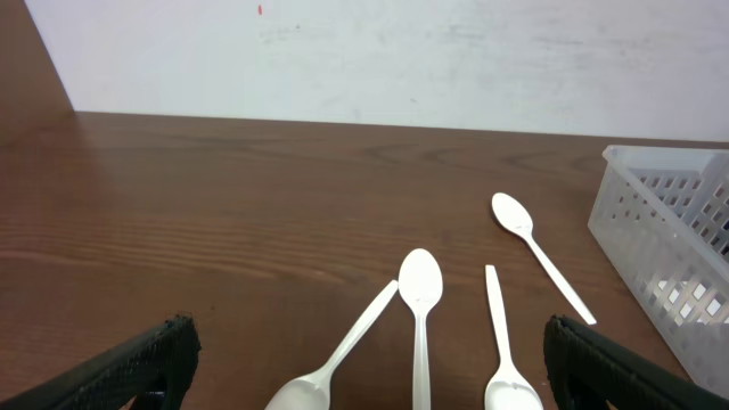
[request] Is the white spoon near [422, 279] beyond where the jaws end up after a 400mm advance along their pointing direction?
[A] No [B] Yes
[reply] [A]
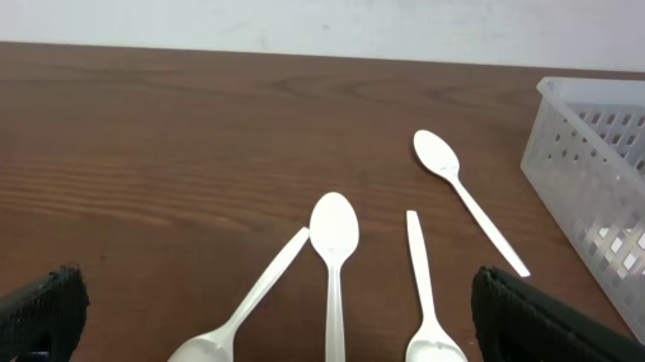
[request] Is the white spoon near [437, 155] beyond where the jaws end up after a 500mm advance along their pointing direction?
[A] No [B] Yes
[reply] [A]
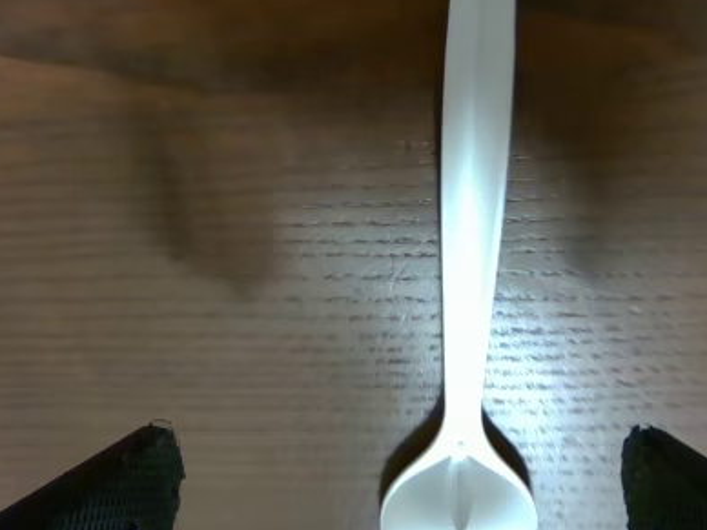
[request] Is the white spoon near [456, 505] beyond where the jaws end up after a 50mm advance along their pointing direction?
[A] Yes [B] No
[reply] [B]
